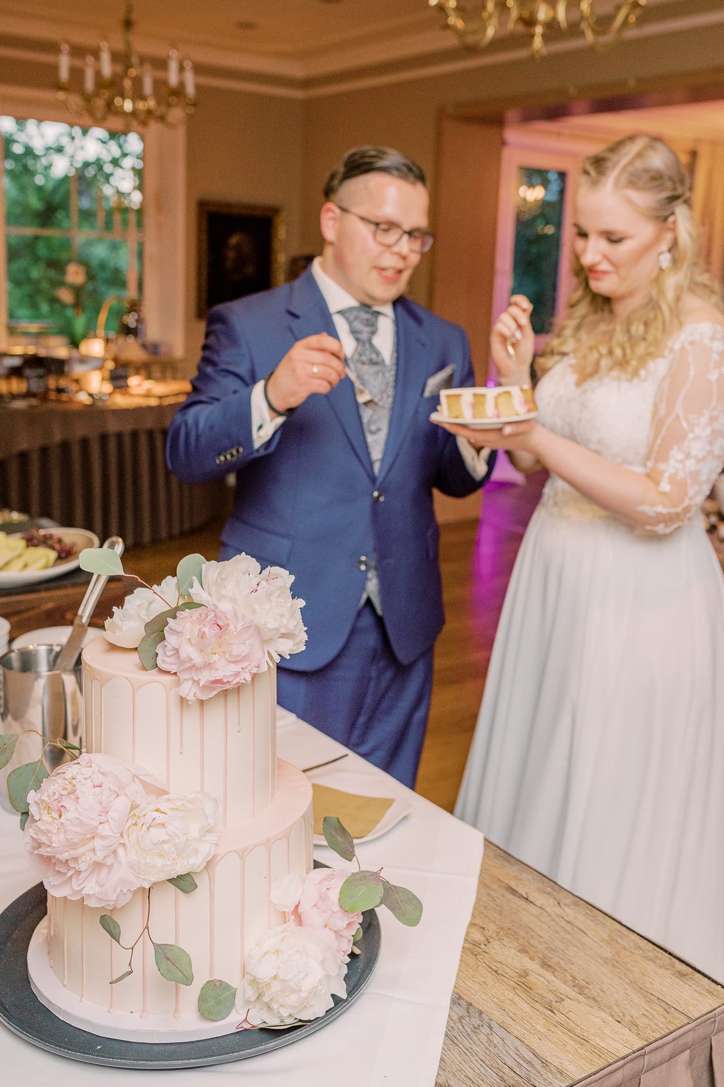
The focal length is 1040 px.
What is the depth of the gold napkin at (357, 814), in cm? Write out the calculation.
Opposite edges: (312, 786), (392, 802)
Real size across the line of sight ≈ 11.2 cm
Size in the image = √((392 - 312)² + (802 - 786)²) = 82 px
Depth = focal length · real size / size in the image = 1040 · 11.2 / 82 = 142.0 cm
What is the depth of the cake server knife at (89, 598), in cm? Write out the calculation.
Opposite edges: (113, 536), (56, 670)
Real size across the line of sight ≈ 20.9 cm
Size in the image = √((113 - 56)² + (670 - 536)²) = 146 px
Depth = focal length · real size / size in the image = 1040 · 20.9 / 146 = 148.9 cm
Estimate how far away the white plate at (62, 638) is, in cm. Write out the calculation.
Opposite edges: (17, 637), (102, 635)
Real size across the line of sight ≈ 13.9 cm
Size in the image = √((102 - 17)² + (637 - 635)²) = 85 px
Depth = focal length · real size / size in the image = 1040 · 13.9 / 85 = 170.1 cm
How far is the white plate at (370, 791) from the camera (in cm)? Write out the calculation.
Opposite edges: (314, 816), (407, 816)
Real size across the line of sight ≈ 13.4 cm
Size in the image = 407 - 314 = 93 px
Depth = focal length · real size / size in the image = 1040 · 13.4 / 93 = 149.8 cm
